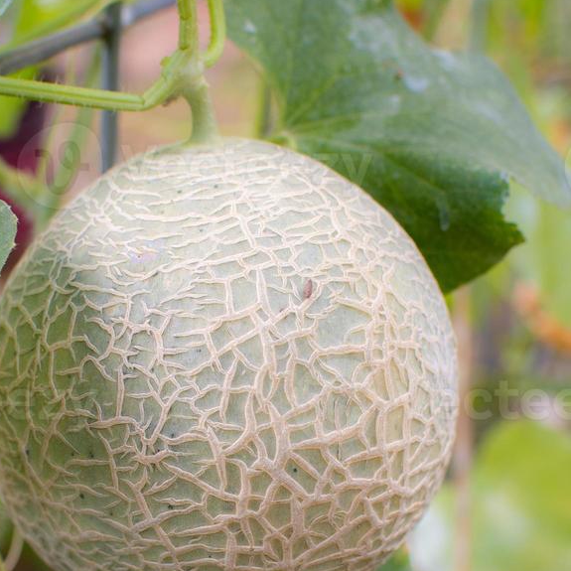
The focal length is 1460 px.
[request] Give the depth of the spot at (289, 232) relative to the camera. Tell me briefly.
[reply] That's 43.1 centimetres.
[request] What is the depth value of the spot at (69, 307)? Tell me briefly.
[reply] Approximately 43.1 centimetres.
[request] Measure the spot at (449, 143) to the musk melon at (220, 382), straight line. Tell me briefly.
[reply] It's about 14.5 centimetres.
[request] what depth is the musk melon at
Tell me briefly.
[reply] Estimated at 41.4 centimetres.
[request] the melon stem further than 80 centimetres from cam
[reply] No
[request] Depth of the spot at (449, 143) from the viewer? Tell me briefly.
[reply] The depth is 50.3 centimetres.
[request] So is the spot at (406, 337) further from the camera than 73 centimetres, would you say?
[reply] No
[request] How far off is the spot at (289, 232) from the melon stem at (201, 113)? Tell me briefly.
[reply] About 6.1 centimetres, straight-line.
